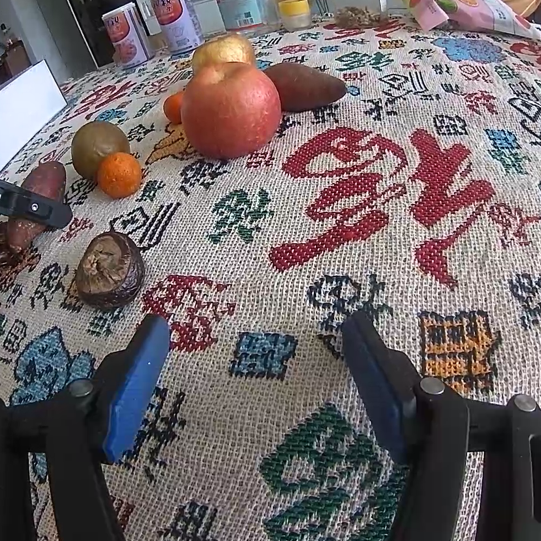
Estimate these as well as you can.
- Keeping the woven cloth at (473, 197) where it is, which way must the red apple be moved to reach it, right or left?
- right
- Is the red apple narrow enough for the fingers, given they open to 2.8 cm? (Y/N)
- N
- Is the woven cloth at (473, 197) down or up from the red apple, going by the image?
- down
